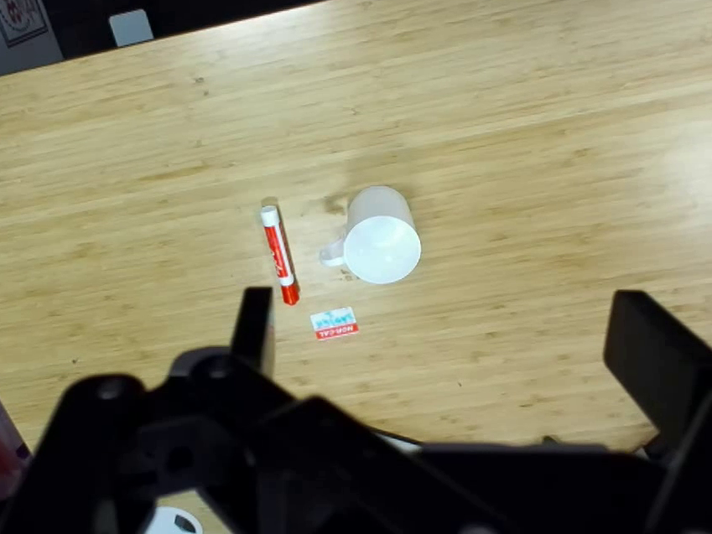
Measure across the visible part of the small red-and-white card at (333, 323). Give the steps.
Physical size ≈ 5.2 cm
Endpoints: (313, 328), (356, 319)
Apparent size = √((356 - 313)² + (328 - 319)²) = 44 px
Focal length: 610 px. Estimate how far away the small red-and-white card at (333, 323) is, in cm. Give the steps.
Distance = focal length × physical size / apparent size = 610 × 5.2 / 44 = 72.1 cm
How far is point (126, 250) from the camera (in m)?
0.688
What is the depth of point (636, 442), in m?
0.800
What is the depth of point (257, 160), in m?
0.631
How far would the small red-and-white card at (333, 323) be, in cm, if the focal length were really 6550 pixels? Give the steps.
Distance = focal length × physical size / apparent size = 6550 × 5.2 / 44 = 774.1 cm
